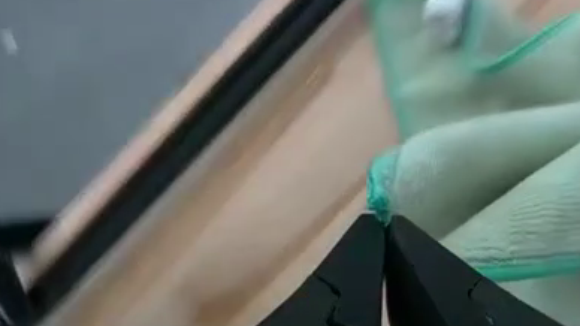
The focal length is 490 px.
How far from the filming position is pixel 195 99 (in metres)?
0.331

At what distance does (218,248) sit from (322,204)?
0.254 feet

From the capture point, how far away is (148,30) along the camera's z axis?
1.319 meters

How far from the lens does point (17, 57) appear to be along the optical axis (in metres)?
1.445

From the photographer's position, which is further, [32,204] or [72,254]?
[32,204]

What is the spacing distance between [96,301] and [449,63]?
0.292 metres

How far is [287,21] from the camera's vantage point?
12.51 inches

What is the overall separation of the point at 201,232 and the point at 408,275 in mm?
273

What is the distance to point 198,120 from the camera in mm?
331

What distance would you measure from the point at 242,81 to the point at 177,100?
0.172 feet

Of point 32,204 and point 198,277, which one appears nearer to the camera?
point 198,277

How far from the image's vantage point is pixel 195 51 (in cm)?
127.4

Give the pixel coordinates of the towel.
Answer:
(378, 186)

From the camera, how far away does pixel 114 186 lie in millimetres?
349

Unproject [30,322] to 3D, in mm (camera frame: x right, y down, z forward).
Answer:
(-177, 110, 356)

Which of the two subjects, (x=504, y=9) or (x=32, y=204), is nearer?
(x=504, y=9)

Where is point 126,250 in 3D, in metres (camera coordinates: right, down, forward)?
(-0.113, 0.061, 0.354)

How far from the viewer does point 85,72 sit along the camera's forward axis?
1.371 metres
